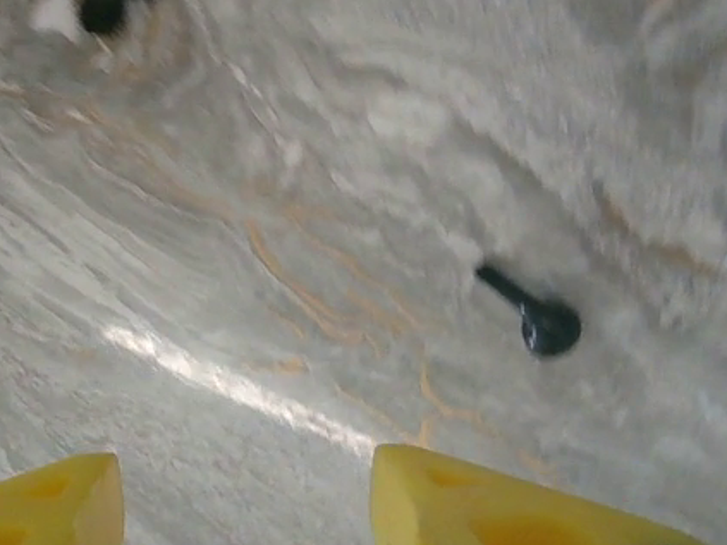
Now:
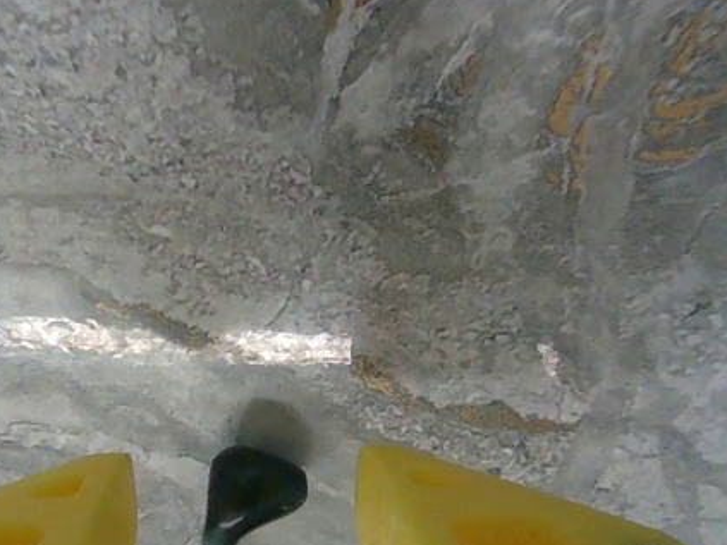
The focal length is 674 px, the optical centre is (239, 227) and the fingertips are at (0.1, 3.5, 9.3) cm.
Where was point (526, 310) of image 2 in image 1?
[717, 186]
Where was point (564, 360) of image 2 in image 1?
out of view
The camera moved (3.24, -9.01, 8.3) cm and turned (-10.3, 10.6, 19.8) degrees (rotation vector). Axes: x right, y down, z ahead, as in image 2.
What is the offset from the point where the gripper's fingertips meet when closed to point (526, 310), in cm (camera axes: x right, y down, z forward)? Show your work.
In image 1: (717, 186)
Lens distortion: small
With the camera's turn undone = (717, 186) rotated by (10.3, -10.6, -19.8) degrees = (510, -58)
Disparity in y = -58 - 310 = -368 px
Pixels from centre = -58 - 227 = -285 px
Depth = (focal length * move down - pixels from centre * move ahead) / disparity = (674 * (-9.01) - (-285) * 8.3) / (-368) = (-6072.74 - (-2365.5)) / (-368) = -3707.24 / (-368) = 10.1 cm
Right of the camera = (x - centre x) * depth / focal length = (526 - 239) * 10.1 / 674 = 4.3 cm
Down from the camera = (y - centre y) * depth / focal length = (310 - 227) * 10.1 / 674 = 1.2 cm
From the fingertips = (right, down, depth) - fingertips = (4.3, 1.2, 10.1) - (0.1, 3.5, 9.3) = (4.2, -2.3, 0.8) cm
Between the fingers? no
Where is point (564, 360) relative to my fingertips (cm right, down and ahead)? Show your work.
In image 1: out of view, so can't triangulate
Depth by eye: about 10.2 cm
Right of the camera = (x - centre x) * depth / focal length = (564 - 239) * 10.2 / 674 = 4.9 cm
Down from the camera = (y - centre y) * depth / focal length = (360 - 227) * 10.2 / 674 = 2.0 cm
From the fingertips = (right, down, depth) - fingertips = (4.9, 2.0, 10.2) - (0.1, 3.5, 9.3) = (4.8, -1.5, 0.9) cm
Between the fingers? maybe
